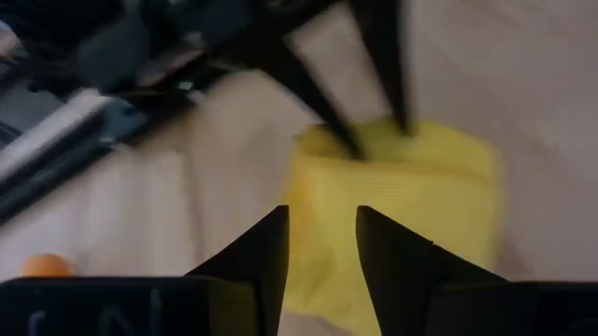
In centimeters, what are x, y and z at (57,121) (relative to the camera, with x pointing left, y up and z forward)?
(37.1, 7.5, 45.5)

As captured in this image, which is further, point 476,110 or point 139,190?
point 139,190

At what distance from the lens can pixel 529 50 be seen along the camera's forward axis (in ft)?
0.629

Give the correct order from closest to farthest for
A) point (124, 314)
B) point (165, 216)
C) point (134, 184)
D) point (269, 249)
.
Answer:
point (124, 314) < point (269, 249) < point (165, 216) < point (134, 184)

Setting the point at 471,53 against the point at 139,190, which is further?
the point at 139,190

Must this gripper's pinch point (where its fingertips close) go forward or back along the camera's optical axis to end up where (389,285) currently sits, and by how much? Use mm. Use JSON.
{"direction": "back", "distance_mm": 32}

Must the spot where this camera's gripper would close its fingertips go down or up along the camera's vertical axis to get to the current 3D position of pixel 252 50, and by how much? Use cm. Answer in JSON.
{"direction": "up", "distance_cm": 6.7}

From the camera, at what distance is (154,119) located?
1.052 feet

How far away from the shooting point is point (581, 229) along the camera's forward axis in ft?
0.462

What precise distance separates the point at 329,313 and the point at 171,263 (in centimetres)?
14.0

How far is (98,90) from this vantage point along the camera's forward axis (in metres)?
0.122

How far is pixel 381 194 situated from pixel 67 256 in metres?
0.313

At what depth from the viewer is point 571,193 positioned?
14.9 cm

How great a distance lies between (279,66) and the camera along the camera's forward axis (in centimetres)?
12.6

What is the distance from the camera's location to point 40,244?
0.324 m

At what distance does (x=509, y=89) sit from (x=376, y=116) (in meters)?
0.083

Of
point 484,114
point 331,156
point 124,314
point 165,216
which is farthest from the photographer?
point 165,216

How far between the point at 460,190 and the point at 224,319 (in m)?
0.145

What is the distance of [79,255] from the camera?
28.8 cm

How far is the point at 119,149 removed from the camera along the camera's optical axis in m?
0.345

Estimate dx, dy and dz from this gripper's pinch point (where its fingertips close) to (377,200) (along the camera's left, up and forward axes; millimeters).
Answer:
(-29, 4, 47)

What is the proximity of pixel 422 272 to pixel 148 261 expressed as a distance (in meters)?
0.245

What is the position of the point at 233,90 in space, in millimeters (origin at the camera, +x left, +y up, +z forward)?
(69, 82, 305)

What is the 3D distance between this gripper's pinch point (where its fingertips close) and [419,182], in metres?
0.068

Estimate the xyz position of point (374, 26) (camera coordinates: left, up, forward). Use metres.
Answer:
(-0.030, 0.059, 0.122)

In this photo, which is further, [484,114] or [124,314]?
[484,114]

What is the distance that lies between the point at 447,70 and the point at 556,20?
0.070 meters
